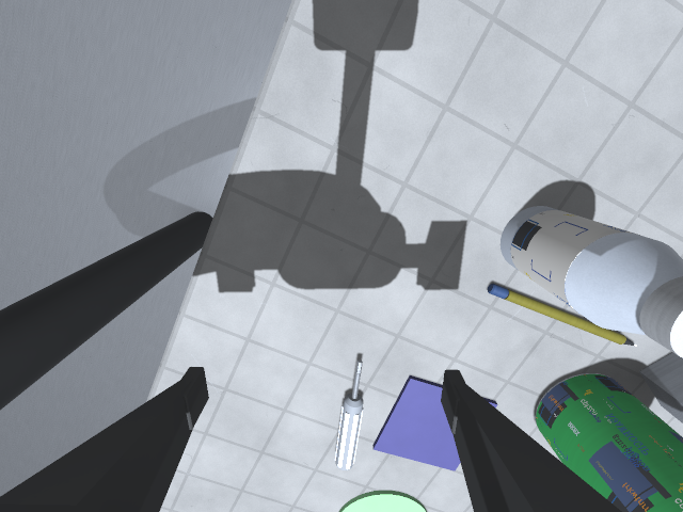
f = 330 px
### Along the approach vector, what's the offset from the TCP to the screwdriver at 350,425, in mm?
79 mm or so.

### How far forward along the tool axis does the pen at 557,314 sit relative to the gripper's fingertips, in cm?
Estimated 9.4 cm.

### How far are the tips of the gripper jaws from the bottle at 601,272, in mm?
Estimated at 134 mm.

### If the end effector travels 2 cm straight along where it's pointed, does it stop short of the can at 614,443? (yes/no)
Yes

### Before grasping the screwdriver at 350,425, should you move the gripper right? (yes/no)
Yes

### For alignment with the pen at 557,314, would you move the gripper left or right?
Looks like right.

